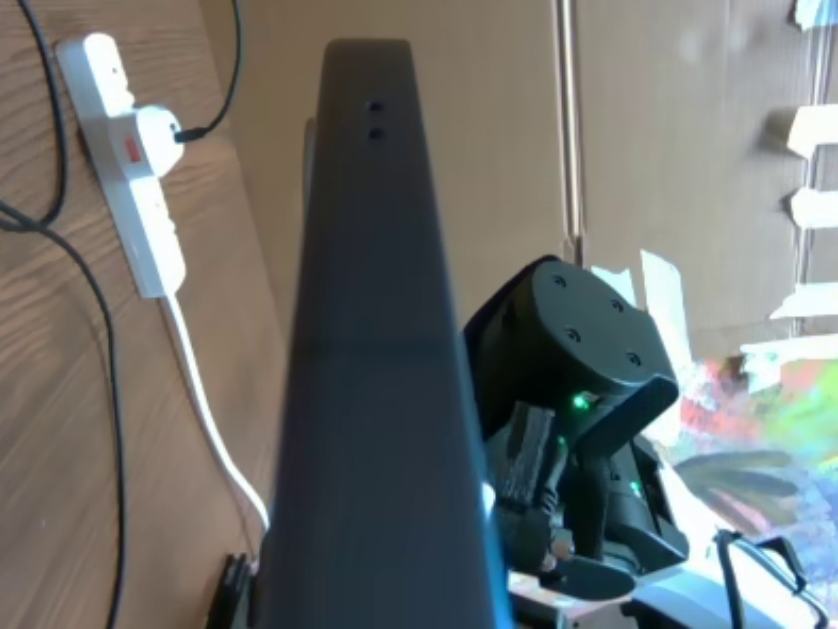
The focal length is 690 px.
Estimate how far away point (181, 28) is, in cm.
77.0
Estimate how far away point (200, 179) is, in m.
0.763
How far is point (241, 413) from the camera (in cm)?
79.6
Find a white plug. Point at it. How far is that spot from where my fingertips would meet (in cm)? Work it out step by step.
Where the fingertips would meet: at (367, 585), depth ~ 9.5 cm
White plug: at (128, 134), depth ~ 50.9 cm
Forward = object depth - fingertip depth = 50.9 - 9.5 = 41.4 cm
Right of the fingertips ~ -18.0 cm
Down from the fingertips ~ -18.6 cm
Distance = sqrt(forward**2 + right**2 + down**2) = sqrt(41.4**2 + (-18.0)**2 + (-18.6)**2) = 48.8 cm
